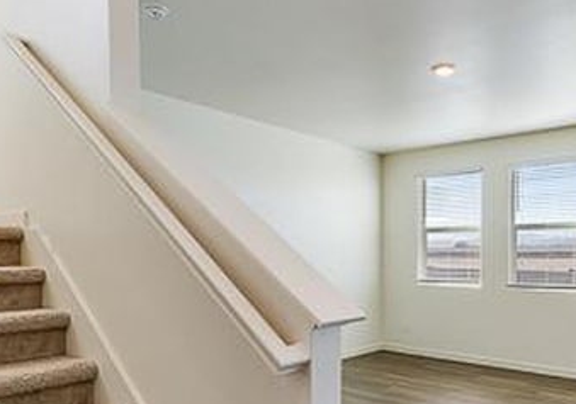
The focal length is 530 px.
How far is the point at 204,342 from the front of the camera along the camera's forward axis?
1.43m

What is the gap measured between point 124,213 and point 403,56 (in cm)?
226

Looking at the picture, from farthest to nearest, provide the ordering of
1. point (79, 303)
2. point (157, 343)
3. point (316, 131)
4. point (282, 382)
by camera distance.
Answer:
point (316, 131)
point (79, 303)
point (157, 343)
point (282, 382)

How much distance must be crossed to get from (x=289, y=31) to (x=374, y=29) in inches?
18.6

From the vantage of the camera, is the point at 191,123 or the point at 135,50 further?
the point at 191,123

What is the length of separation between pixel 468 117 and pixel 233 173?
2.17m

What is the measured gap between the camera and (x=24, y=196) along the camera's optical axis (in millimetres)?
2309

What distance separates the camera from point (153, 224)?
159 centimetres

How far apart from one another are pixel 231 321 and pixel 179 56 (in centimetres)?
255

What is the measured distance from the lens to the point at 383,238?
21.0ft

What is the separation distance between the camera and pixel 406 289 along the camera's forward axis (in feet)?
20.0

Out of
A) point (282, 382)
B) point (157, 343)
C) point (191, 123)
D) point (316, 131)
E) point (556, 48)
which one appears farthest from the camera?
point (316, 131)

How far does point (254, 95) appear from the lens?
4.32 meters

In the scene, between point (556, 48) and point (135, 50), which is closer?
point (135, 50)

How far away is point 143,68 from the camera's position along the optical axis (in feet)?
12.4

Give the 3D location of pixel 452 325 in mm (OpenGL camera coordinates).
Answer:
(1852, -1382, -5616)

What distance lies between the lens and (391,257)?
6.31 metres

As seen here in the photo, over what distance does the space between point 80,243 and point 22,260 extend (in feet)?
1.41

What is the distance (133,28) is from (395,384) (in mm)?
3790

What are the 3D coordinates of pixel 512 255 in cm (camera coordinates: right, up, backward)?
(235, -56, -526)

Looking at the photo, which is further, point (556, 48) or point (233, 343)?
point (556, 48)

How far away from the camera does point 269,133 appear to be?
5244 millimetres

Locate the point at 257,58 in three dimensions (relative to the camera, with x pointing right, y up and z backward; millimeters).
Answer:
(-174, 890, -3523)
